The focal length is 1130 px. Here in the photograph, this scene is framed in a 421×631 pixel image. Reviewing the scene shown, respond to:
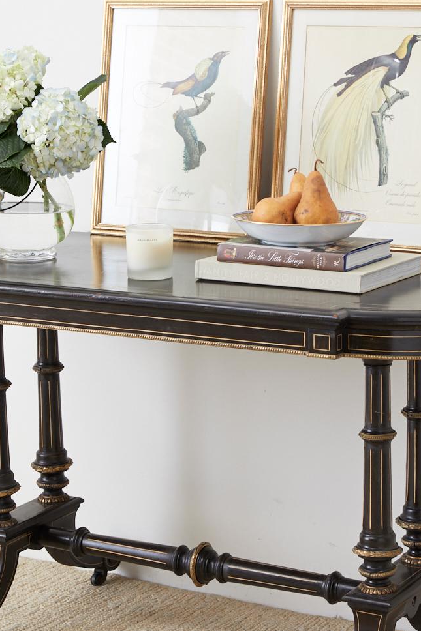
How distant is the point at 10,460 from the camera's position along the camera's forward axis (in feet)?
10.2

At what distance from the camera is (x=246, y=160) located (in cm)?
255

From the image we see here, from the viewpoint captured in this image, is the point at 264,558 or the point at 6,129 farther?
the point at 264,558

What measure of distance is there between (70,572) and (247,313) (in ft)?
4.40

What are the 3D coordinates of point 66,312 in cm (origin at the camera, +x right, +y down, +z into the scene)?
(-27, -1, 212)

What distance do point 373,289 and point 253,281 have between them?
219mm

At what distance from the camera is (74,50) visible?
9.22ft

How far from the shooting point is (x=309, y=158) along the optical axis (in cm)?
250

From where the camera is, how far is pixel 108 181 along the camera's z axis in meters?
2.70

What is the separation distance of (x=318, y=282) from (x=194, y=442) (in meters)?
0.93

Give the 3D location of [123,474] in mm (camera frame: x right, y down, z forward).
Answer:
(-228, 416, 2953)

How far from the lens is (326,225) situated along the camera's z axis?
82.2 inches

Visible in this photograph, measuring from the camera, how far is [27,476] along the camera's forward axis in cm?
310

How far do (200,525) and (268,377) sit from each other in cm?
44

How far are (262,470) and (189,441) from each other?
0.21m

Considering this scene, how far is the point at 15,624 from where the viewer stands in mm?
2688

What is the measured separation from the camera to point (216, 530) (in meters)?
2.85

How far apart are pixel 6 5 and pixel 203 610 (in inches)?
63.2

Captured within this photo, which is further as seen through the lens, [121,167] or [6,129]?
[121,167]

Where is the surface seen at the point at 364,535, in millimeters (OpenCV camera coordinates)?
(295, 422, 2168)

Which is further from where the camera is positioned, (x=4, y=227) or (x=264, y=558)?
(x=264, y=558)
